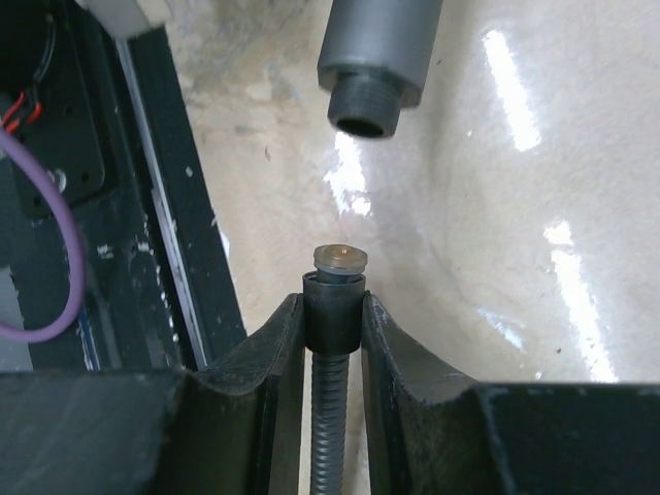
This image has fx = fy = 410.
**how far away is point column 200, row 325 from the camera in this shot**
21.8 cm

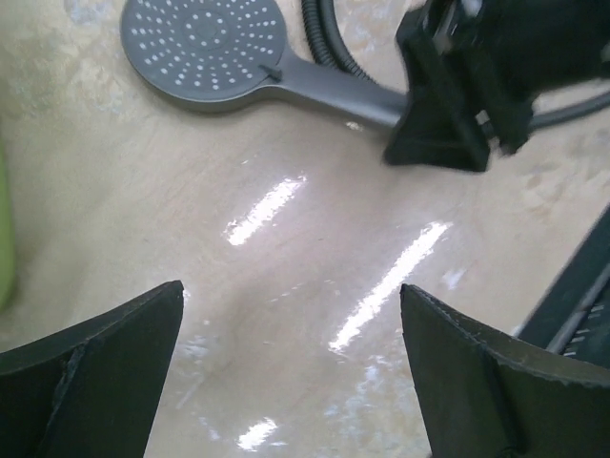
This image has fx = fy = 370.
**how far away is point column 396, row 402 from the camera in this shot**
27.2 cm

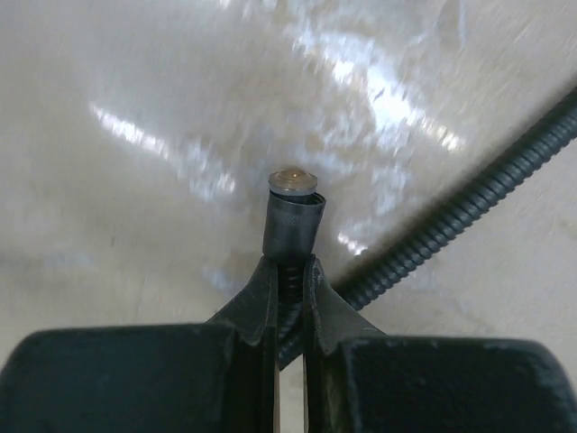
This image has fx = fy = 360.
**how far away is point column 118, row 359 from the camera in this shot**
3.2 cm

